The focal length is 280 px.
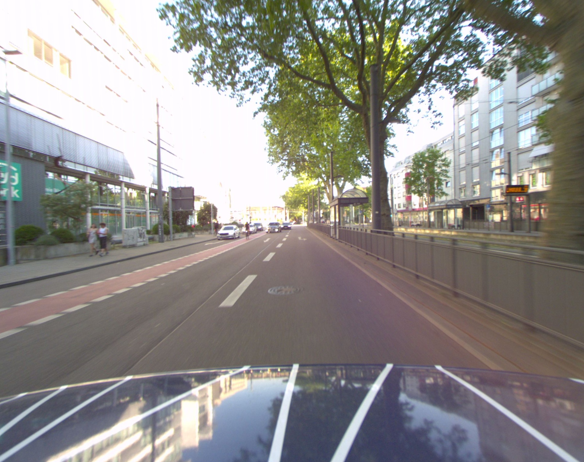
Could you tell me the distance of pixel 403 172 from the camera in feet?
232

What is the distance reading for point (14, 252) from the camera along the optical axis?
38.5ft

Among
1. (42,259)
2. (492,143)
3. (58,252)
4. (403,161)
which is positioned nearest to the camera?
(42,259)

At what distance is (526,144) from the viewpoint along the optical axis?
33.6 m

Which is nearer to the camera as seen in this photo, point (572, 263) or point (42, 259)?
point (572, 263)

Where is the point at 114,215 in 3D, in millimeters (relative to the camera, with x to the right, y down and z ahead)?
(-20699, -1878, 32583)

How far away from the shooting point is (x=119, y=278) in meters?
9.80

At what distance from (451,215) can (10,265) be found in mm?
34944

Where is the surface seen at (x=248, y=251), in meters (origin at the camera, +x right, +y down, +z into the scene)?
(-2.53, 1.20, 16.23)

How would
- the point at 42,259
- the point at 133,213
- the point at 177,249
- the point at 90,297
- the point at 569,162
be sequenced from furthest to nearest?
the point at 133,213, the point at 177,249, the point at 42,259, the point at 90,297, the point at 569,162

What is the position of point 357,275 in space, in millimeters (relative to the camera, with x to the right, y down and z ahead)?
(1897, 1281, 7958)

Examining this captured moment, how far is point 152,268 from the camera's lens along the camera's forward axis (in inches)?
467

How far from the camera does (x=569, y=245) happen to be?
4.01m

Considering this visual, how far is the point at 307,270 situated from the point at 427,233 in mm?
22893

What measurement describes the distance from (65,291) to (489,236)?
23914 millimetres

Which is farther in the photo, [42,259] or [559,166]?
[42,259]

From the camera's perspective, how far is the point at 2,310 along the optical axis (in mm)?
6323

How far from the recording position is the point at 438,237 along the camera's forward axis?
73.3 feet

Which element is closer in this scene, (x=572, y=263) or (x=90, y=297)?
(x=572, y=263)

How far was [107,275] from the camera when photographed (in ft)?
34.8

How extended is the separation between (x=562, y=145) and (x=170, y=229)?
84.4 feet

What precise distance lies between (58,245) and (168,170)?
3092 cm

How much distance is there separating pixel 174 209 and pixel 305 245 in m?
14.0
